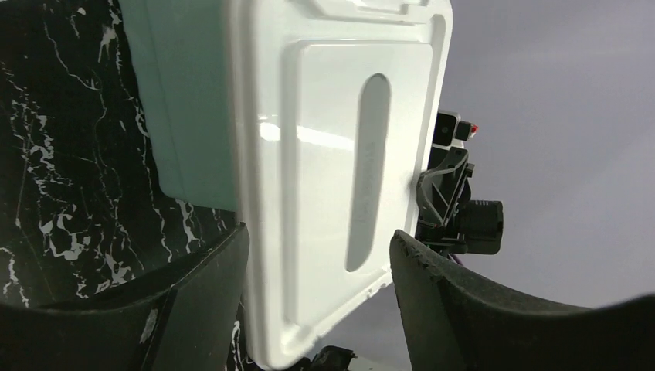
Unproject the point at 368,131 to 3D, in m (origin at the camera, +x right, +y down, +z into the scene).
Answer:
(0.034, -0.041, 0.244)

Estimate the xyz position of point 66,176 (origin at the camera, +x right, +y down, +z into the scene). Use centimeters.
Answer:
(-20.4, -1.0, 26.4)

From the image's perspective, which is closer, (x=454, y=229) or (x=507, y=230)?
(x=454, y=229)

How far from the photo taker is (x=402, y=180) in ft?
1.015

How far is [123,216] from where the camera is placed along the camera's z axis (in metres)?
0.314

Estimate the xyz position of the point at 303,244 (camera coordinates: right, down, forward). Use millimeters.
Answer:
(-12, 38, 227)

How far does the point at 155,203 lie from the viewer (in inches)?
13.77

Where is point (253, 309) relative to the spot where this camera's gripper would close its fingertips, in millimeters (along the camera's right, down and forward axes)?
(-43, 63, 72)

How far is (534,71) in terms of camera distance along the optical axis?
0.610 m

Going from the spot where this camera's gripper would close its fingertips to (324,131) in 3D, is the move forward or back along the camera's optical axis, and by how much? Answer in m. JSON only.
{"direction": "forward", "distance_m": 0.058}

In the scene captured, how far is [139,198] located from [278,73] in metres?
0.236

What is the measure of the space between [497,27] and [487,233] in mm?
410

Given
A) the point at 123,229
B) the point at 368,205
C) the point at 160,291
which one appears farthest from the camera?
the point at 123,229

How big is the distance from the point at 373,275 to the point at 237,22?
0.252 m

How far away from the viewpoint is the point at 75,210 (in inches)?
10.69

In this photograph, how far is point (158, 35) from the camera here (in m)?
0.283

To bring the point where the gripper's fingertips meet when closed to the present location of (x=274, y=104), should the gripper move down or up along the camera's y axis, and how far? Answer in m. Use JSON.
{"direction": "up", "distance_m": 0.061}

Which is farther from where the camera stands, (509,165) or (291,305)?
(509,165)

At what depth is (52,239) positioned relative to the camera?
10.06 inches

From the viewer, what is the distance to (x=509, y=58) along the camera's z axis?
61.7 centimetres

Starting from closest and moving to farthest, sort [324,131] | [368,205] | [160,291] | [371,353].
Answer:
1. [160,291]
2. [324,131]
3. [368,205]
4. [371,353]

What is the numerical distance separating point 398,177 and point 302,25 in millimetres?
169

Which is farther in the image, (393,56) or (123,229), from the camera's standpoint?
(123,229)

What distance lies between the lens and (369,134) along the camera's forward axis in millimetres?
246

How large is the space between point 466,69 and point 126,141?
602 mm

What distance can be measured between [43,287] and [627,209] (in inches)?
33.91

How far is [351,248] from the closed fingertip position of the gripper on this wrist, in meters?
0.136
